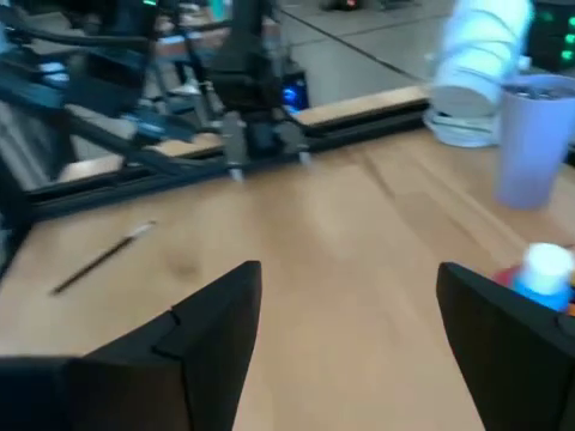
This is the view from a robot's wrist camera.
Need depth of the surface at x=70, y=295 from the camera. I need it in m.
0.440 meters
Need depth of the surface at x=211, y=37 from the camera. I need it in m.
1.650 meters
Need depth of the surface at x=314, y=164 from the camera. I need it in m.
0.584 meters
